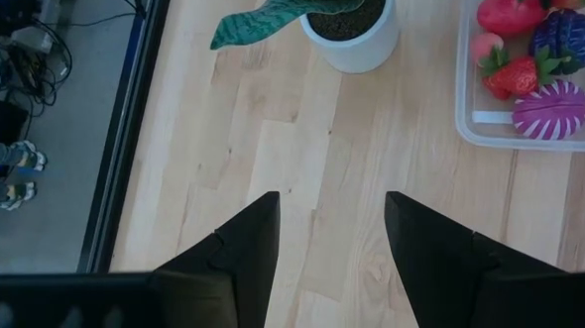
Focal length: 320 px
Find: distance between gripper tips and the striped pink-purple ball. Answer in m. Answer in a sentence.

The Euclidean distance from the gripper fingertips to the striped pink-purple ball is 0.263 m.

